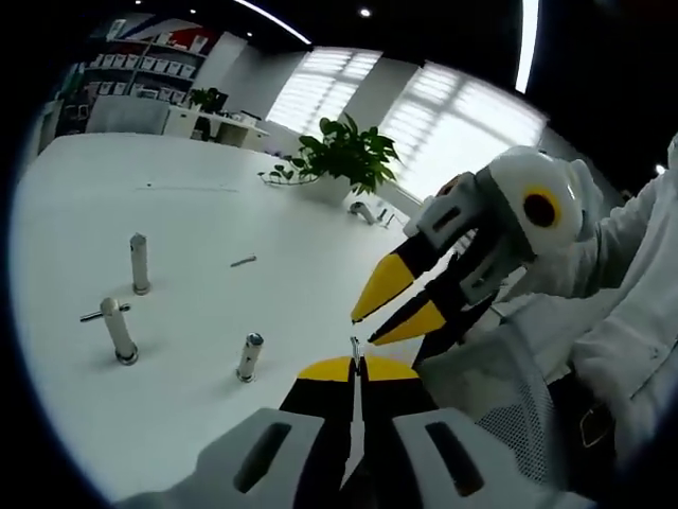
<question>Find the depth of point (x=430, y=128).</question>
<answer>Roughly 2.16 m.</answer>
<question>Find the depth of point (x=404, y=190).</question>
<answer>Roughly 2.40 m.</answer>
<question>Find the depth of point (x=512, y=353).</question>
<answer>Roughly 0.20 m.</answer>
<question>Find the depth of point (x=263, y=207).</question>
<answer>Roughly 0.53 m.</answer>
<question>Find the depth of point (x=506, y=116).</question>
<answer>Roughly 1.69 m.</answer>
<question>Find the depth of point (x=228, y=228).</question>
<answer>Roughly 0.37 m.</answer>
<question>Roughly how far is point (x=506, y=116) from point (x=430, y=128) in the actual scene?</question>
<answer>Roughly 0.96 m.</answer>
